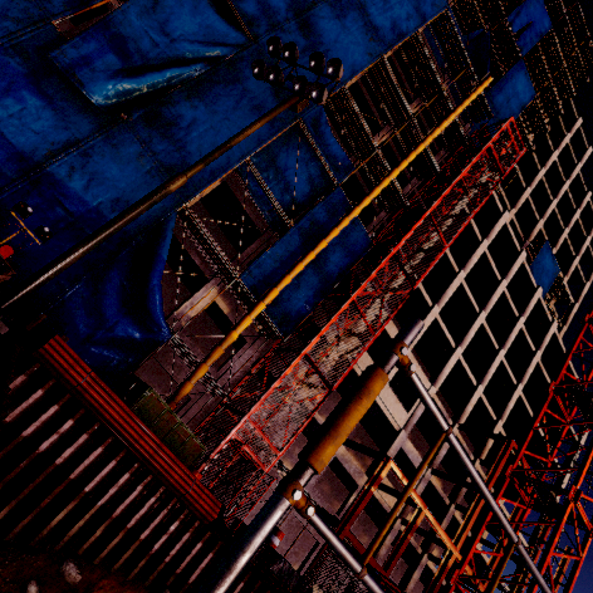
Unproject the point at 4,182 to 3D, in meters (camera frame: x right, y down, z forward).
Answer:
(-10.24, -3.97, 13.16)

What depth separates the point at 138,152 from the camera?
15.9 metres

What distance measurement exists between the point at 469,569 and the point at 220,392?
1869cm

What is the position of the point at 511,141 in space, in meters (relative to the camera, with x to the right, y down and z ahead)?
(15.10, -11.01, 30.17)

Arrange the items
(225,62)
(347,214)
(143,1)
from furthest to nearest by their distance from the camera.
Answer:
(347,214), (225,62), (143,1)

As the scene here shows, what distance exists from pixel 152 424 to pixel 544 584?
526 inches

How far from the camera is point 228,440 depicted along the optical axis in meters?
16.7

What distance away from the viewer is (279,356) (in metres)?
21.6

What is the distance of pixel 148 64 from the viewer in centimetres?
1598

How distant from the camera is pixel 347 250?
73.3ft

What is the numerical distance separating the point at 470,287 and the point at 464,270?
20.9ft

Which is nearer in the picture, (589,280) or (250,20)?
(250,20)

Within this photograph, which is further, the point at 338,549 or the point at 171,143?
the point at 171,143

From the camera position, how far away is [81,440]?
9.13 meters

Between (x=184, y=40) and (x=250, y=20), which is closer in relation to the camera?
(x=184, y=40)

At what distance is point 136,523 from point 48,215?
35.7 ft

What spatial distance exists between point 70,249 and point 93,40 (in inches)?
413

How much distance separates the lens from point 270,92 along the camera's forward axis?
19651 mm

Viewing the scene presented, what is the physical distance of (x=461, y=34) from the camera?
39.3 m

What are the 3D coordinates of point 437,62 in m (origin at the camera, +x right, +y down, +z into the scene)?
(11.21, -18.93, 33.78)

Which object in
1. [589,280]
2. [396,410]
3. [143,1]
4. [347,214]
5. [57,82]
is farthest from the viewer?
[589,280]

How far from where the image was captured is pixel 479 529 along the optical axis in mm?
16987

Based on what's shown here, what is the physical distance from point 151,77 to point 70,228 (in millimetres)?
6921
